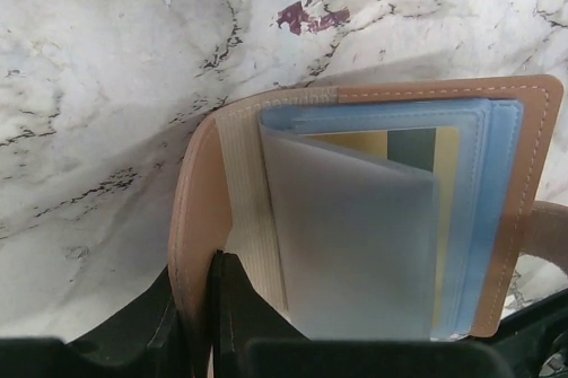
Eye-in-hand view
To reach the wallet at pixel x=267, y=142, the hand has to go right.
